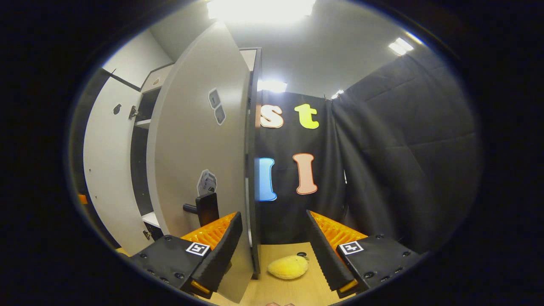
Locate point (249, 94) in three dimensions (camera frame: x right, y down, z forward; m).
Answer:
(-0.064, -0.188, 0.330)

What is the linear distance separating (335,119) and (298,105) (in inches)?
14.24

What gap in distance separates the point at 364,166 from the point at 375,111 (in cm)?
40.1

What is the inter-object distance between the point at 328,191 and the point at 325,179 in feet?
0.324

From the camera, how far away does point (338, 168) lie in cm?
92.1

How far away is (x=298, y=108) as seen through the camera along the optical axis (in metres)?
1.061

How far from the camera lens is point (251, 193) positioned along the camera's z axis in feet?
1.030

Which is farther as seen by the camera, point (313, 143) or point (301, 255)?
point (313, 143)

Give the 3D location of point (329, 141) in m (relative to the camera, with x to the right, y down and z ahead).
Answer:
(0.450, -0.129, 1.007)

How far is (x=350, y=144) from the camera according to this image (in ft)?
2.835

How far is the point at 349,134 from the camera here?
2.892ft

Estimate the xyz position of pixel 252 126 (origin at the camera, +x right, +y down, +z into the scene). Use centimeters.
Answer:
(-4.9, -8.0, 31.9)

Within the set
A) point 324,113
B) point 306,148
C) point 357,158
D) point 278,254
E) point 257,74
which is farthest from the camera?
point 324,113

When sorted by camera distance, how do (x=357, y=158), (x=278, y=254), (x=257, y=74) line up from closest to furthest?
(x=257, y=74), (x=278, y=254), (x=357, y=158)

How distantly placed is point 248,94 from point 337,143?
886 mm

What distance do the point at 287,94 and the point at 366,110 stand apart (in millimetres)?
698

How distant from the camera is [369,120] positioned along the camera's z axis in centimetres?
67.5

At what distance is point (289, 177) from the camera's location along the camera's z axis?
851mm

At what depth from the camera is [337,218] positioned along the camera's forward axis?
823mm

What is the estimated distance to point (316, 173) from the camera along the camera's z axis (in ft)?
2.999

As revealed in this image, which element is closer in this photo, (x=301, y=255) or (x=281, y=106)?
(x=301, y=255)

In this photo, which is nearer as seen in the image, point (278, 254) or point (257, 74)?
point (257, 74)

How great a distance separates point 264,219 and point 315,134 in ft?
2.613
